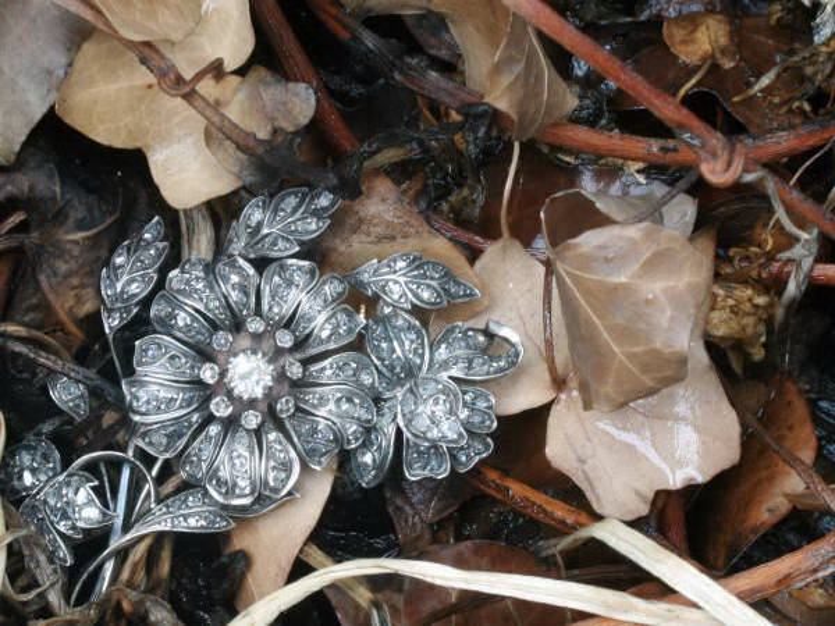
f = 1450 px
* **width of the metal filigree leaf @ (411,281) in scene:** 0.3 in.
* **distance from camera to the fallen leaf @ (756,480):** 7.9 in.
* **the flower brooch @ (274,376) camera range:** 7.8 in.
